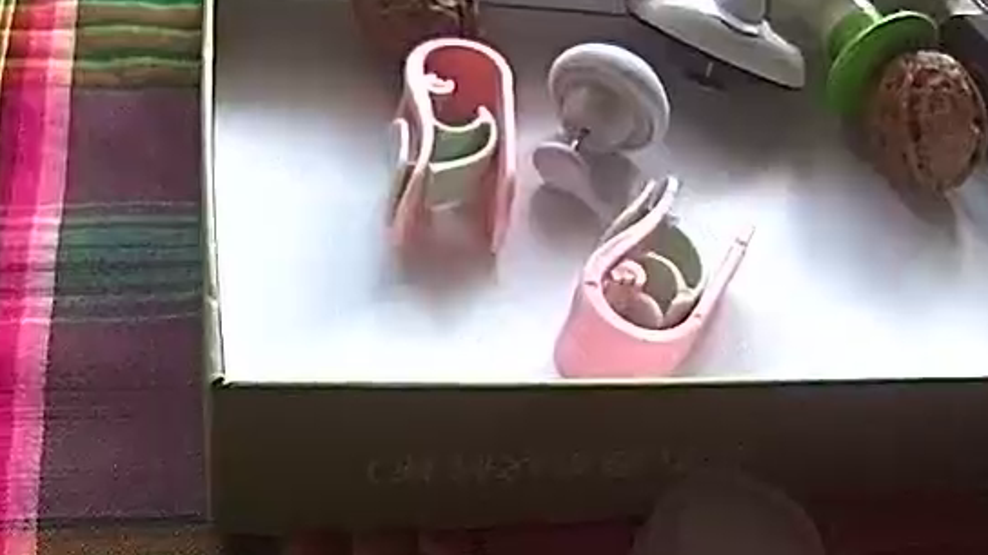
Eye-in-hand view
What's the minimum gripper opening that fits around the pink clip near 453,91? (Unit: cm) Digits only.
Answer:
2.2
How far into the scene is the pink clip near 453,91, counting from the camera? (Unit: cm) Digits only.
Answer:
21.2
